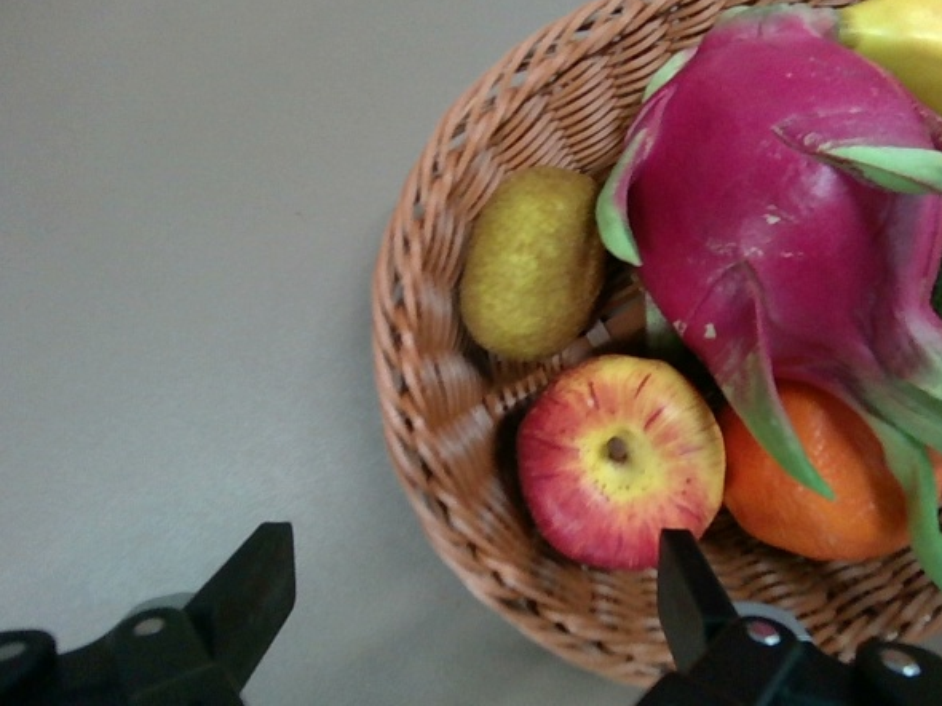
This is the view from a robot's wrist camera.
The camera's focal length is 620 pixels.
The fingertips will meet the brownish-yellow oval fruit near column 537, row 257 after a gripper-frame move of 2 cm right, 8 cm up and 4 cm forward.
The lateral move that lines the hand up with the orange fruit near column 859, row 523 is 12 cm right.
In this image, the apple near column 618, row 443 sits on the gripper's right.
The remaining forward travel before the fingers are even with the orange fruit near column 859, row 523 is 3 cm.
